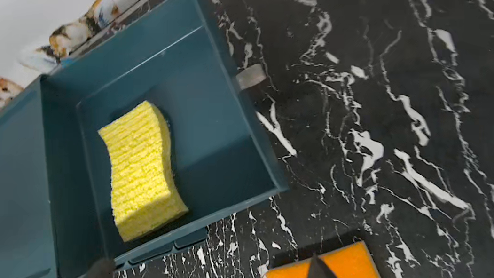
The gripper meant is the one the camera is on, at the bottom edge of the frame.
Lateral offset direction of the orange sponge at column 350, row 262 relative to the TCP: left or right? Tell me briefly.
Confirmed: right.

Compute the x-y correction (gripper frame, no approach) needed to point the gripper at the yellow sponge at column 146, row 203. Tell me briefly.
Move 6.0 centimeters to the left and 12.5 centimeters down.

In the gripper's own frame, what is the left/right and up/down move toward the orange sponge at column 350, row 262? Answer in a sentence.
It's 14.2 centimeters to the right and 20.0 centimeters down in the gripper's frame.

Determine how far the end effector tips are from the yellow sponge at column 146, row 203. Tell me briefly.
Something like 20.8 centimeters.

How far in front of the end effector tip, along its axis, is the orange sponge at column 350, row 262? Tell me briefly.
15.7 centimeters ahead.

